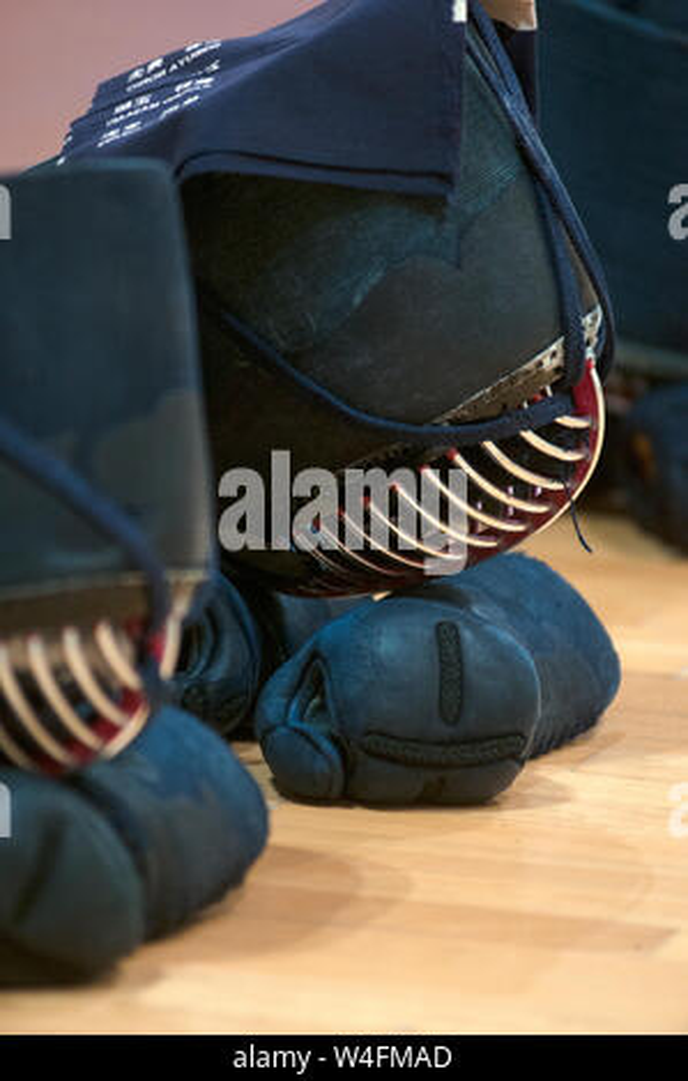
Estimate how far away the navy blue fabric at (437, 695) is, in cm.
210.0
